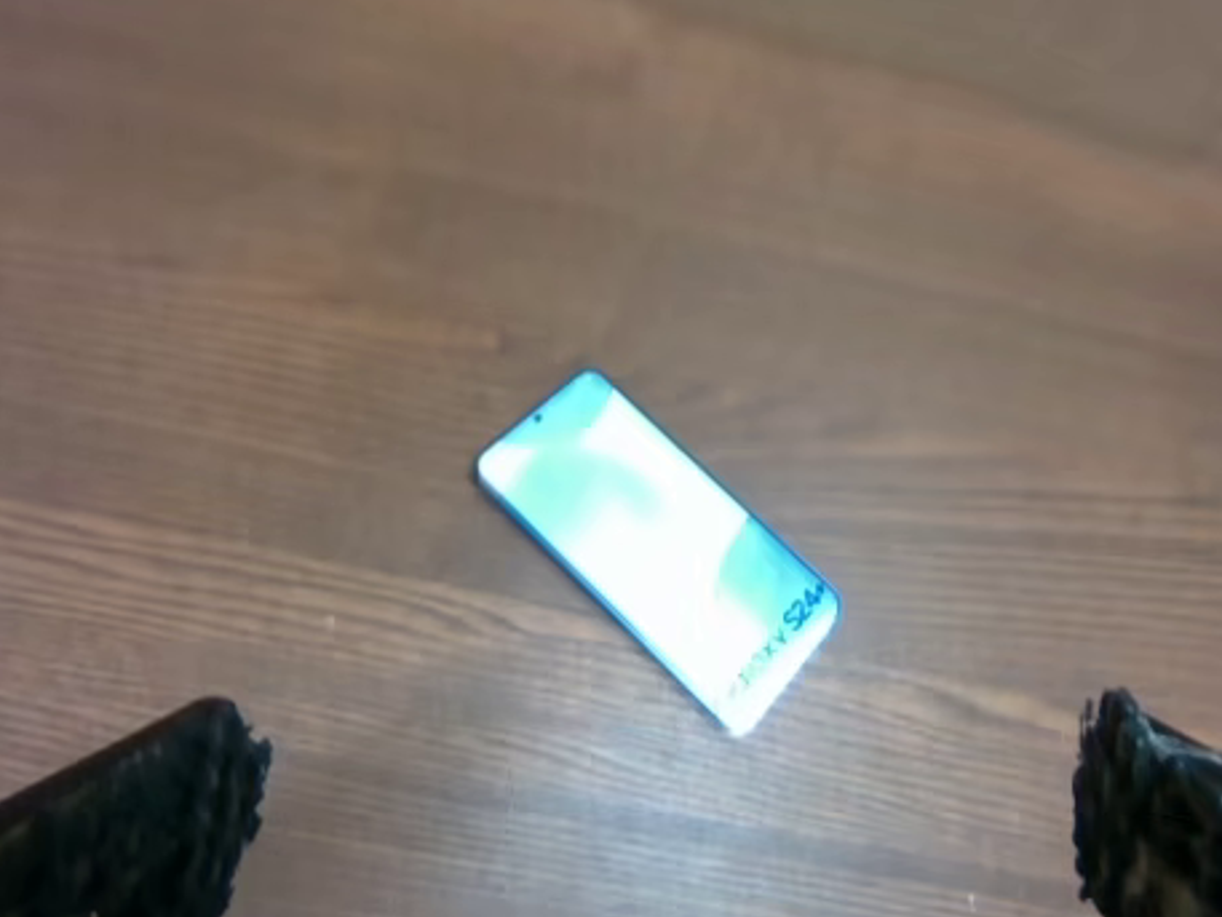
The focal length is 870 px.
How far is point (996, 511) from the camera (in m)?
0.42
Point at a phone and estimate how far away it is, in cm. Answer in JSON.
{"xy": [704, 584], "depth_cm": 36.5}
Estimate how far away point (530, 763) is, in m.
0.33
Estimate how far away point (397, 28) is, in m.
0.48
